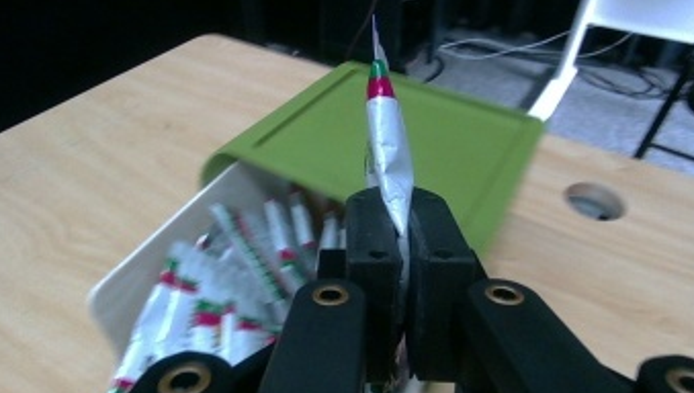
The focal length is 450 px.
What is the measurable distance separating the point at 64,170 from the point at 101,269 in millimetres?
147

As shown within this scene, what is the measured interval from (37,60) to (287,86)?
59.9cm

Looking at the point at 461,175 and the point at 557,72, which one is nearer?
the point at 461,175

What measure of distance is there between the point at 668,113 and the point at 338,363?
115.8cm

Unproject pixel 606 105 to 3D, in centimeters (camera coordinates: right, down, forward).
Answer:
(95.7, -33.5, 163.5)

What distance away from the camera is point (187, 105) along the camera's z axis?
0.518 m

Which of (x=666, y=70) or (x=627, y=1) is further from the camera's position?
(x=666, y=70)

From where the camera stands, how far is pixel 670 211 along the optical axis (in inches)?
15.10

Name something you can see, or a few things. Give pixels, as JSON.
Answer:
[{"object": "slim silver sachet", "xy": [385, 146]}]

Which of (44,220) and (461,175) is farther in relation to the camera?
(44,220)

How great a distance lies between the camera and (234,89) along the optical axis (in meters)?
0.548

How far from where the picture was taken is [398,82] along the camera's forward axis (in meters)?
0.294

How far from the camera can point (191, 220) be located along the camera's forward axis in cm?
22.2

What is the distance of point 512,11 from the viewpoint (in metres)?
1.990

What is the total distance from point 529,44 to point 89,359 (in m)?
2.123

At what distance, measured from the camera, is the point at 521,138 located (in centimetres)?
24.4

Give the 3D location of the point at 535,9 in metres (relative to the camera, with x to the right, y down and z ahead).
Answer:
(0.817, -0.812, 1.937)

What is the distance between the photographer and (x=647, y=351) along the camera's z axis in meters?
0.287
